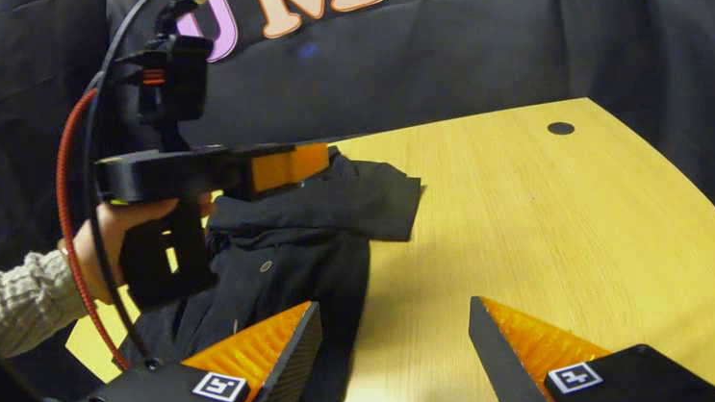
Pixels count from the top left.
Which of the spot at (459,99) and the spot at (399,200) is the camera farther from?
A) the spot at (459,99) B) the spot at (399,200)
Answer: A
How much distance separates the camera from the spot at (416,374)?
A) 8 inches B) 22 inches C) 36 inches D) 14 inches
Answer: A
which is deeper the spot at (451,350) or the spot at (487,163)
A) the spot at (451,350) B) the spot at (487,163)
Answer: B
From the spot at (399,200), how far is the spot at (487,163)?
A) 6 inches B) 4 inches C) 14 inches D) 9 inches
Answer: A
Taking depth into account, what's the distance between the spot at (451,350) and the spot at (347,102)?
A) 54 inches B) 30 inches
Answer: B
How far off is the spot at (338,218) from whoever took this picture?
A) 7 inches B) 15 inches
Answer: B
